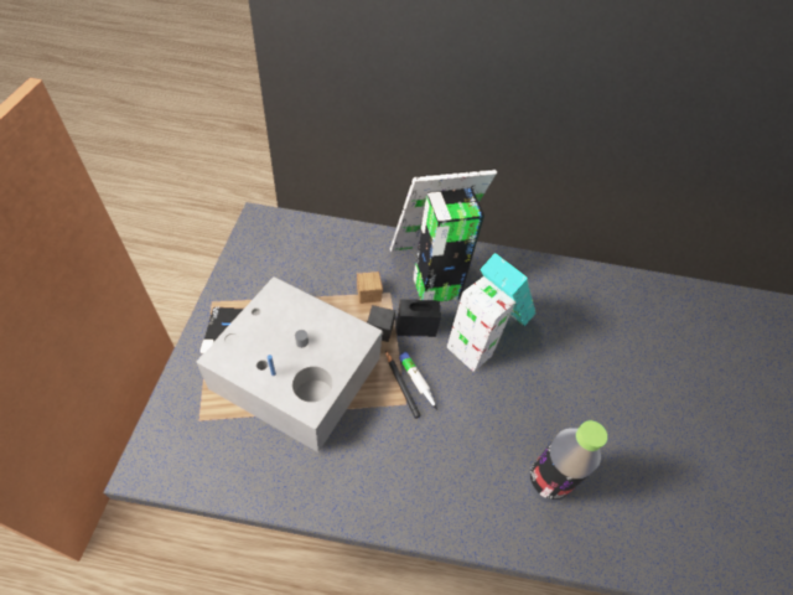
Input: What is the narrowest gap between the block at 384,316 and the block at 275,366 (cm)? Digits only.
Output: 2
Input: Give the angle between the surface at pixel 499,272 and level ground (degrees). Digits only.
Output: 31
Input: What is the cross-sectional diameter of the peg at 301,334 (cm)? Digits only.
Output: 2
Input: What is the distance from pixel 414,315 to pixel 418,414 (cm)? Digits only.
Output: 15
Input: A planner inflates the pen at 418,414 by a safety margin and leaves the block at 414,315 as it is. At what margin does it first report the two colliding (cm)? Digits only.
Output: 4
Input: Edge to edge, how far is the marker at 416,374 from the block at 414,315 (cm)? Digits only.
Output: 4
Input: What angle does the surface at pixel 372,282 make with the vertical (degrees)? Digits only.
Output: 89
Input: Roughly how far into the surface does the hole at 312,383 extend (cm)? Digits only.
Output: 4
